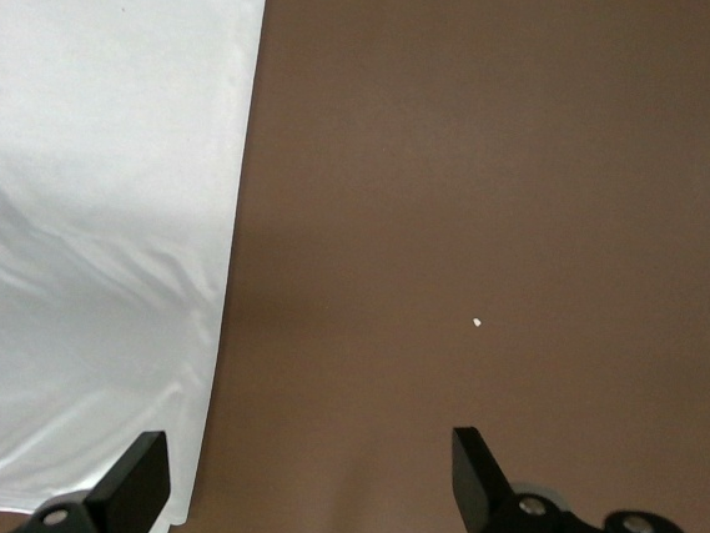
How far from the camera would you say the spot at pixel (366, 95) is, in cm? Tell me briefly.
I'd say 53.3 cm.
distance camera the spot at pixel (112, 105)
Measure in cm. Tell me briefly.
The camera is 52.0 cm from the spot at pixel (112, 105).
Can you tell how far the spot at pixel (424, 528) is from the camera, in cm? Tell me briefly.
Approximately 63.5 cm.
the depth at the spot at pixel (379, 350), in cm? Tell me briefly.
Somewhere near 58.7 cm.
what's the real distance the spot at pixel (112, 105) to the spot at pixel (424, 528)
Measure in cm. Tell me briefly.
Around 64.2 cm, point to point.
What's the spatial distance between the spot at pixel (583, 328) and the spot at pixel (287, 527), in cm? Tell me briefly.
Around 45.2 cm, point to point.
